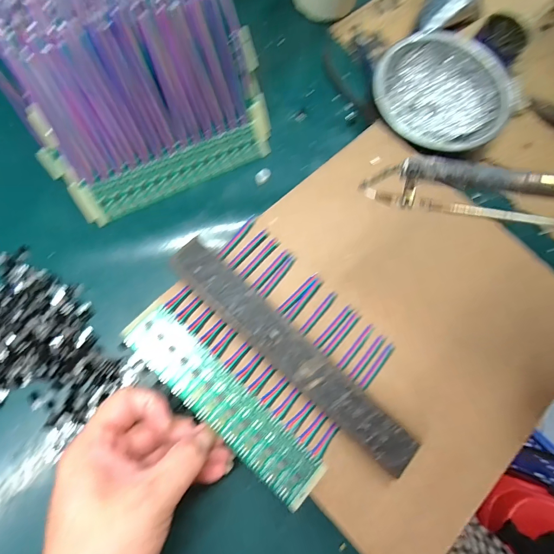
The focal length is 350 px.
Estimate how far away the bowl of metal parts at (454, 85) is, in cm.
34.2
